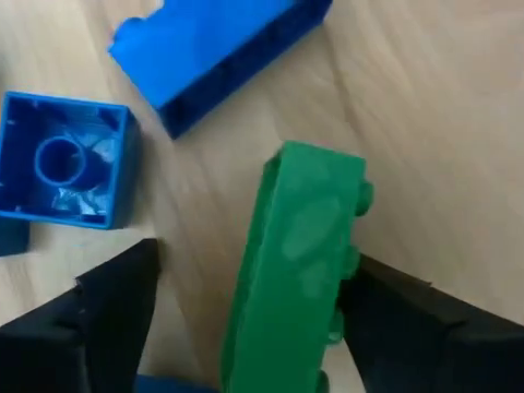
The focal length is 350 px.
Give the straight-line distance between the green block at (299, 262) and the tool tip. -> 43 millimetres
